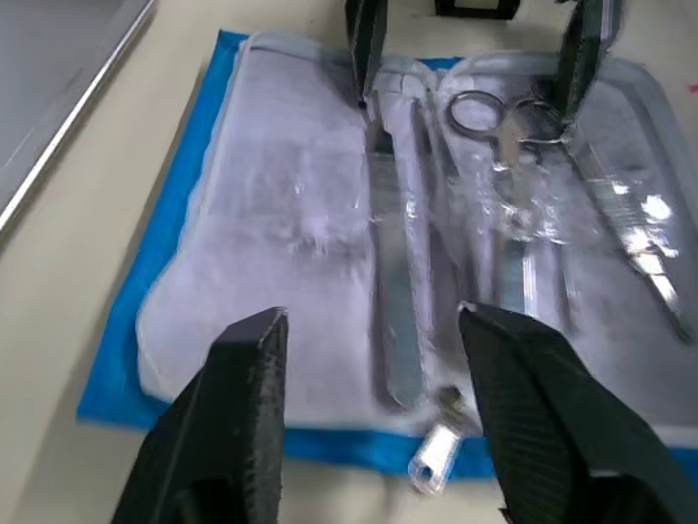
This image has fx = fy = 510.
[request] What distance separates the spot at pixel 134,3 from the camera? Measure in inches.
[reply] 9.4 inches.
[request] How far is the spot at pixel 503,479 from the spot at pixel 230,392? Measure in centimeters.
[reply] 4.6 centimeters.
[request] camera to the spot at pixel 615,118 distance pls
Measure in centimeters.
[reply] 20.1 centimeters.
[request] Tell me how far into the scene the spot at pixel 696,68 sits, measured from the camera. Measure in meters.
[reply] 0.219 meters.
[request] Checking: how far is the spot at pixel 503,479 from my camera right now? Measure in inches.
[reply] 3.2 inches.
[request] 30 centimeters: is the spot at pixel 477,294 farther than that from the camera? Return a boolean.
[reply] False
